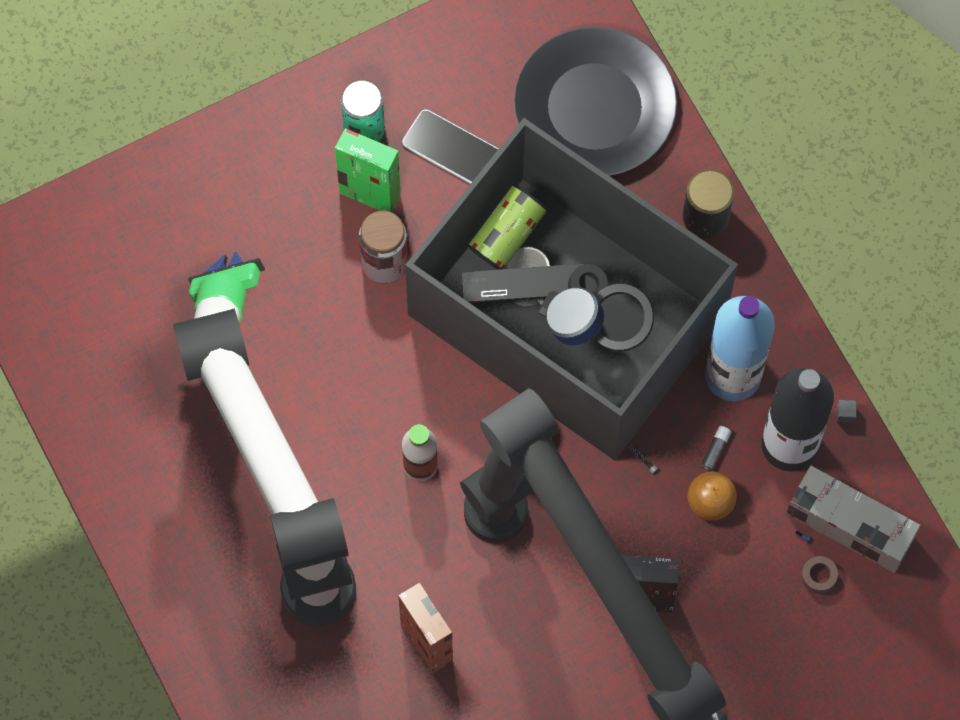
The vector from the box at (516,283) to the bottle at (739,348) has a length of thirty-eight centimetres.
The distance of pixel (617,404) from the can at (708,203) is about thirty-four centimetres.
Going straight from pixel (951,528) to pixel (645,501) covers one hundred eleven centimetres.
Relative to the camera, the bottle at (739,348) sits at a depth of four hundred eighty-three centimetres.
The box at (516,283) lies at roughly four hundred ninety-nine centimetres from the camera.
Seen from the camera, the can at (708,203) lies at a depth of five hundred four centimetres.
